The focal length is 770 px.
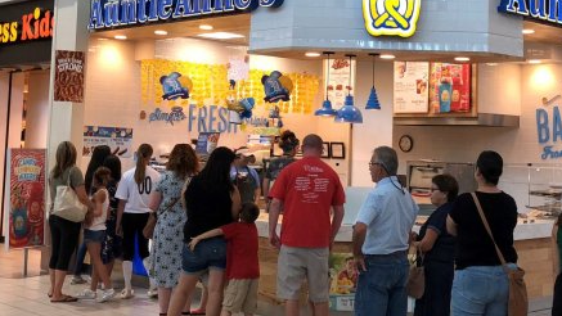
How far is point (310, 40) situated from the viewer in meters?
8.77

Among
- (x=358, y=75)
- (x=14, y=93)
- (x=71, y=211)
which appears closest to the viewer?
(x=71, y=211)

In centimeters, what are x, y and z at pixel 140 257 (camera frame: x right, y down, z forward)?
(-170, 121, 951)

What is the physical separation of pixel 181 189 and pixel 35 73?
8.19 metres

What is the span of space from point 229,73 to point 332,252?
500 cm

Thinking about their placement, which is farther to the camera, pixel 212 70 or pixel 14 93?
pixel 14 93

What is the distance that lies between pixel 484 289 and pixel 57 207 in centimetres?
554

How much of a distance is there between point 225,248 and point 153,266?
1.29m

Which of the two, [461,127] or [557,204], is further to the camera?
[461,127]

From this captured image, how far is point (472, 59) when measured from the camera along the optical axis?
30.2ft

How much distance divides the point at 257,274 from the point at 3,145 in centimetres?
909

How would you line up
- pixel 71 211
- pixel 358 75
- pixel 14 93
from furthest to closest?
pixel 14 93 > pixel 358 75 > pixel 71 211

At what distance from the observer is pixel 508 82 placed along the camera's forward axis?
37.2ft

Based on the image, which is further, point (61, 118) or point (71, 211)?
point (61, 118)

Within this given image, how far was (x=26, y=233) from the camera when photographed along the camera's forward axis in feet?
34.0

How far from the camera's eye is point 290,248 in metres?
6.40

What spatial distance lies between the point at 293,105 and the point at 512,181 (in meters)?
3.59

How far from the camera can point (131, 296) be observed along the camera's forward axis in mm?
9235

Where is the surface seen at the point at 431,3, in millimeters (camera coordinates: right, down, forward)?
(1729, -1782, 8736)

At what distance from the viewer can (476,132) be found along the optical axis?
474 inches

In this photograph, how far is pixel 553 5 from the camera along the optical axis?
30.1ft

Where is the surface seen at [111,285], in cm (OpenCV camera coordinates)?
(-197, 149, 916)

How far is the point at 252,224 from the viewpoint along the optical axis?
6658 millimetres
